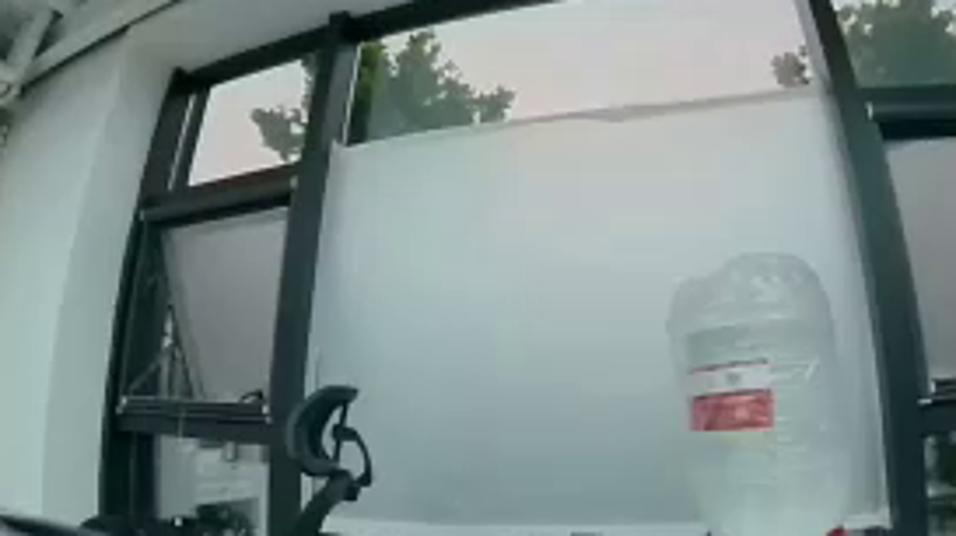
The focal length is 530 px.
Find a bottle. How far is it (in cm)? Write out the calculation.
Position in the image: (751, 327)
Endpoints: (686, 421), (845, 396)
Size in pixels = √((845 - 686)² + (421 - 396)²) = 161 px
True size ≈ 23.1 cm
Distance = focal length · true size / size in pixels = 530 · 23.1 / 161 = 76.0 cm
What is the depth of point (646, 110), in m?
1.419
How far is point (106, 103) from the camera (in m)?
1.561
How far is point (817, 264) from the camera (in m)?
1.202
